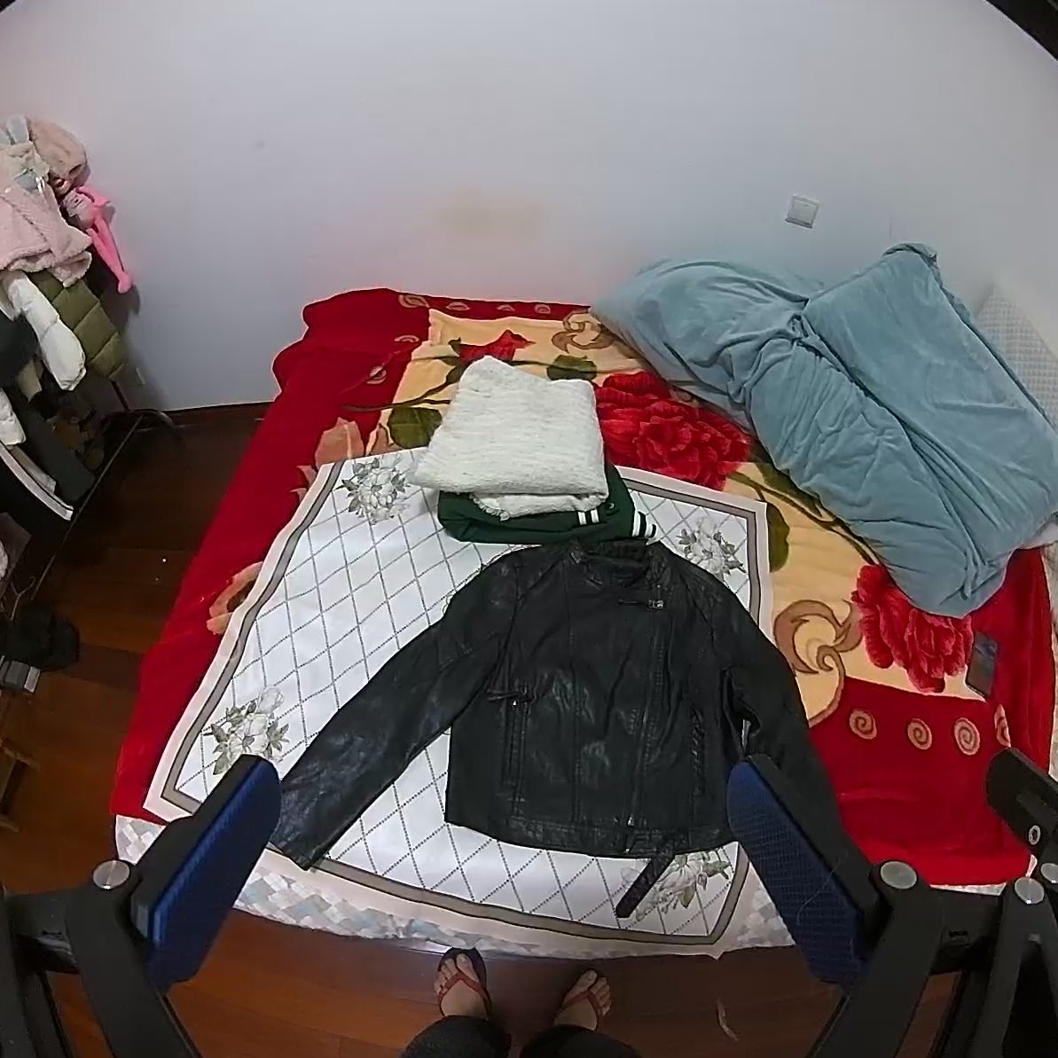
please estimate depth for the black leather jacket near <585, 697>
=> It's about 908 mm away.
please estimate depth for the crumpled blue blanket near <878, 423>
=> It's about 1005 mm away.
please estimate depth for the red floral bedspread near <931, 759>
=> It's about 797 mm away.
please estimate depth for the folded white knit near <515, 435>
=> It's about 1024 mm away.
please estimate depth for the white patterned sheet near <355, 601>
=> It's about 1030 mm away.
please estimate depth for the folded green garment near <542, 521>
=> It's about 1056 mm away.
